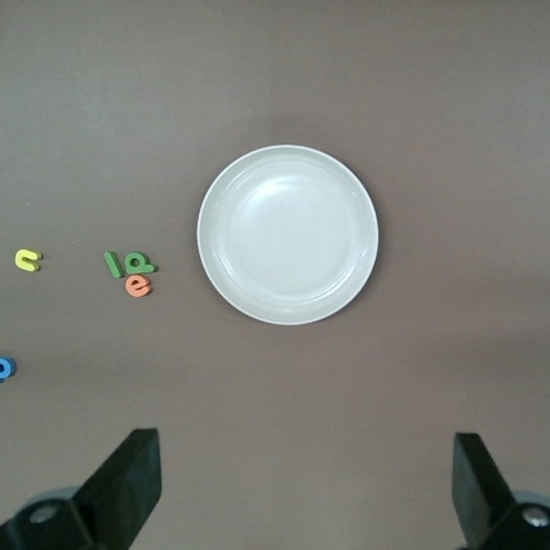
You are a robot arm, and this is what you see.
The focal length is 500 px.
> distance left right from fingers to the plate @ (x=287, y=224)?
Probably 50 millimetres to the left.
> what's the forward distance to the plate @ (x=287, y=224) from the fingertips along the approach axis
Roughly 413 millimetres ahead of the tips.
